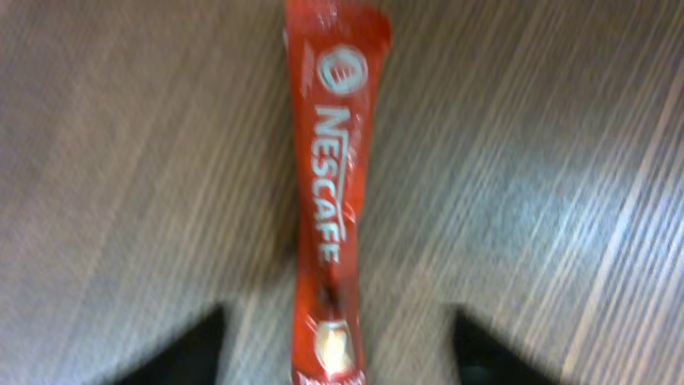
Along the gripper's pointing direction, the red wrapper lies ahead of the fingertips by 1.5 inches.
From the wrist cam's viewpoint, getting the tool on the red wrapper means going up.
